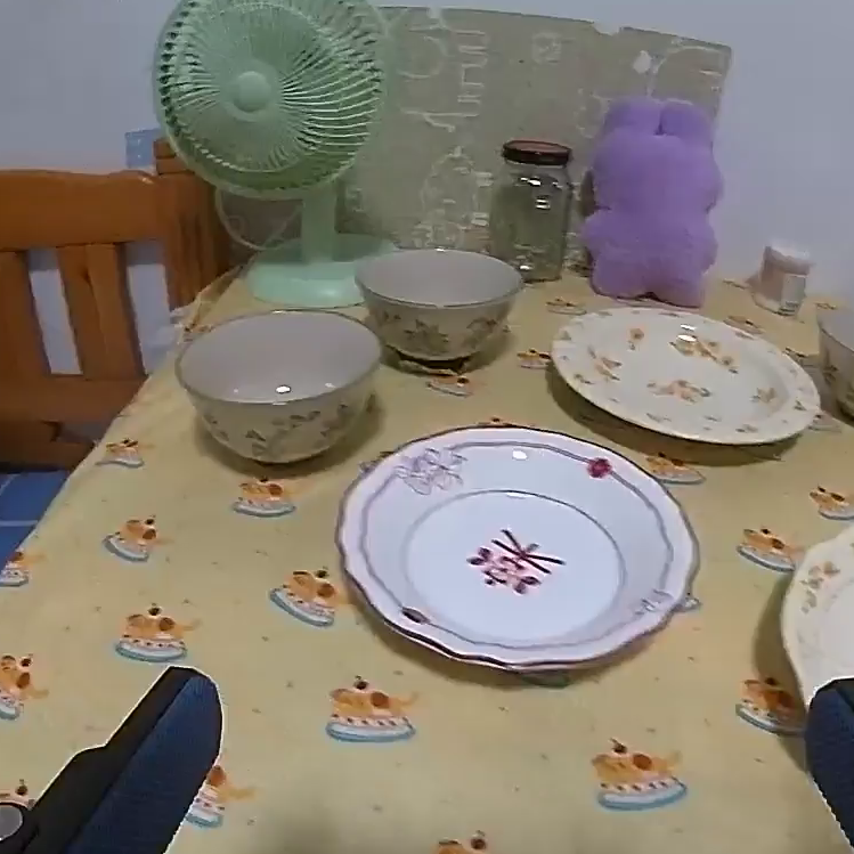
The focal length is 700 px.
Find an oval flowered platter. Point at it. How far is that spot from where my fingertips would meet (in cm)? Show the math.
Where the fingertips would meet: pixel (509, 654), depth ≈ 13.1 cm
Oval flowered platter: pixel (676, 373), depth ≈ 55.4 cm
Forward = object depth - fingertip depth = 55.4 - 13.1 = 42.3 cm
Right of the fingertips ≈ 13.5 cm
Down from the fingertips ≈ -11.5 cm
Distance = √(forward² + right² + down²) = √(42.3² + 13.5² + (-11.5)²) = 45.9 cm
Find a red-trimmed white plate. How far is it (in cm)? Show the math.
Location: (512, 549)
Edge pixels: (343, 510), (689, 584)
Size in the image = √((689 - 343)² + (584 - 510)²) = 354 px
Actual size ≈ 17.4 cm
Depth = focal length × actual size / size in the image = 700 × 17.4 / 354 = 34.4 cm
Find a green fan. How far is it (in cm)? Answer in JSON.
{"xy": [271, 59], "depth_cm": 45.1}
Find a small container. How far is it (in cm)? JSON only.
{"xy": [531, 209], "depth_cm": 65.6}
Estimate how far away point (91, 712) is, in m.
0.261
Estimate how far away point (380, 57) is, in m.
0.475
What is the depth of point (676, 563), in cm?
33.4
